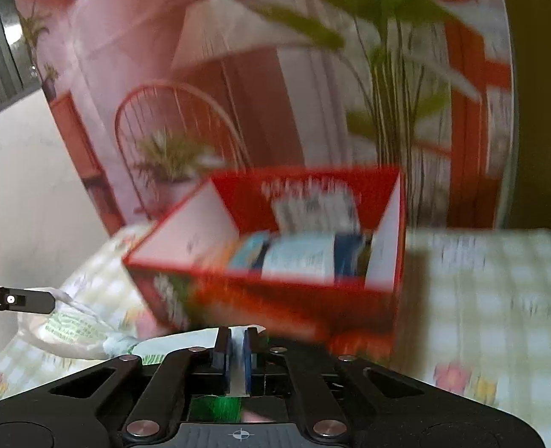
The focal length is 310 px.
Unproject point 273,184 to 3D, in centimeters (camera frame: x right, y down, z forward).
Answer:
(-0.2, -6.0, 47.5)

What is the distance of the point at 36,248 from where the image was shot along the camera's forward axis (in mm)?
1010

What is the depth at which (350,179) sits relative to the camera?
0.426 meters

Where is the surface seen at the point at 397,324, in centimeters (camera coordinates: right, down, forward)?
(14.7, 11.3, 34.1)

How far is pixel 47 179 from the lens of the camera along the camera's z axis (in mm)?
991

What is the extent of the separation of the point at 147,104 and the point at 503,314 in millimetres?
759

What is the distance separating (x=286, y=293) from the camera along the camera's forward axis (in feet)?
0.869

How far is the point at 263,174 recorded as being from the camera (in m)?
0.472

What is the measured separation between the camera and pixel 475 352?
0.277 metres

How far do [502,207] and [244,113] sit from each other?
50.3cm

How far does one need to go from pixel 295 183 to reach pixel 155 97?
15.55 inches

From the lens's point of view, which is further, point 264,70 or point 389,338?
point 264,70

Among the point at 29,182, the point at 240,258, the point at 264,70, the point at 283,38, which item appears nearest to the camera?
the point at 240,258

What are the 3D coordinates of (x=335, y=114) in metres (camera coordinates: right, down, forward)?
(0.108, -0.193, 0.530)

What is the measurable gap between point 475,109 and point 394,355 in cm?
38.3

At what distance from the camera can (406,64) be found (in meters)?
0.425

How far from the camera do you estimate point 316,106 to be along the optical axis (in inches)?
20.89

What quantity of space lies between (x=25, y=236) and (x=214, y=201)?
39.13 inches

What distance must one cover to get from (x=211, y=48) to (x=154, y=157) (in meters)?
0.322

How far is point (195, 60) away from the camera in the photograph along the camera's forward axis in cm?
53.6

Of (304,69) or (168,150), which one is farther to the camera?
(168,150)

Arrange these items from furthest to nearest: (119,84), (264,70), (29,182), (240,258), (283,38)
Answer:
(29,182)
(119,84)
(264,70)
(283,38)
(240,258)

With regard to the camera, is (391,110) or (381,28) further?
(391,110)
